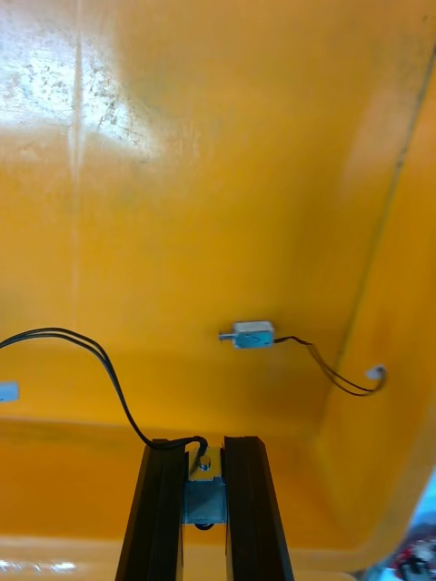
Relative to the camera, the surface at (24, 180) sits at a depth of 165 millimeters.
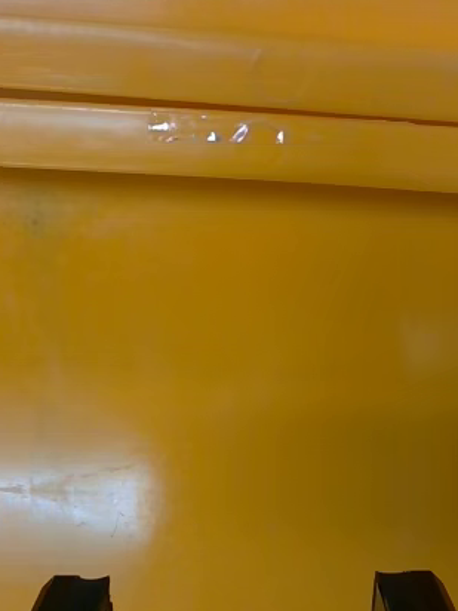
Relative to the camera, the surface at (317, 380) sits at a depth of 225 millimeters.
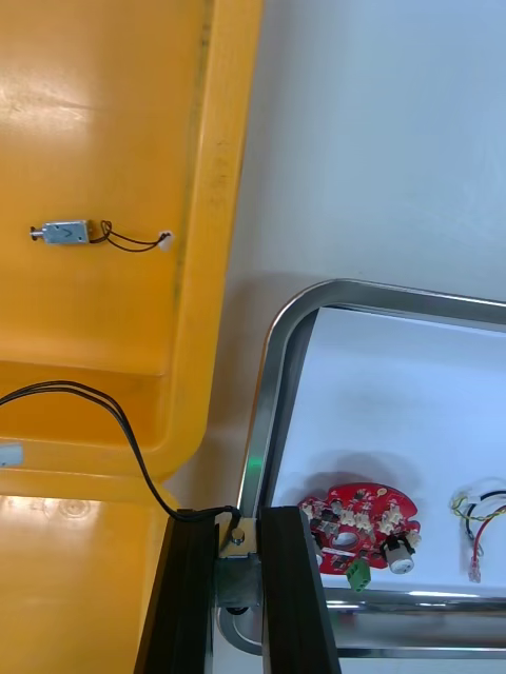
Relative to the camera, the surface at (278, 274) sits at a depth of 230 millimeters.
